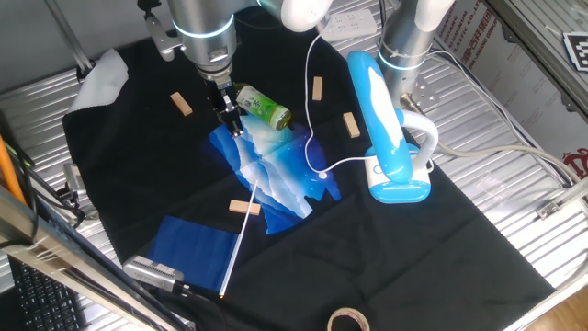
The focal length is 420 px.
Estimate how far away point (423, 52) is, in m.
1.047
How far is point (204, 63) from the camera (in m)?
0.743
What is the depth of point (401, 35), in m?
0.999
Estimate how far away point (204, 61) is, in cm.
73.8
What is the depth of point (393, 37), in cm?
101.9
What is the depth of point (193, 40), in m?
0.706
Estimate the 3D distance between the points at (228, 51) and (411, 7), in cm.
43.6
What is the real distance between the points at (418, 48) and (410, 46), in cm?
2.3
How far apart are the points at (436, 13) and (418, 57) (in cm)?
14.4
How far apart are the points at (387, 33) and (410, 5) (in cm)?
12.2
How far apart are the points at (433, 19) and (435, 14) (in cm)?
1.9
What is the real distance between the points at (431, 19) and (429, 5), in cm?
5.5
